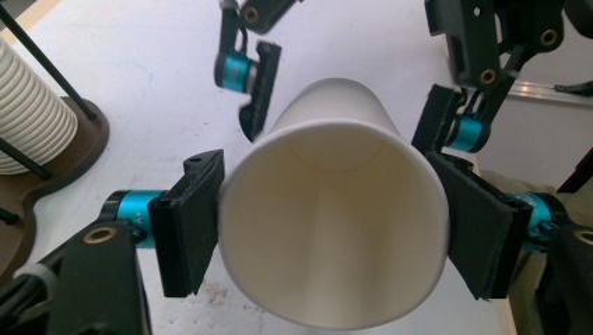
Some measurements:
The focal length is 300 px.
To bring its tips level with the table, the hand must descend 11 centimetres.
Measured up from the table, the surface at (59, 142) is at 2 centimetres.
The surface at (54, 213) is 0 centimetres above the table.
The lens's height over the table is 21 centimetres.
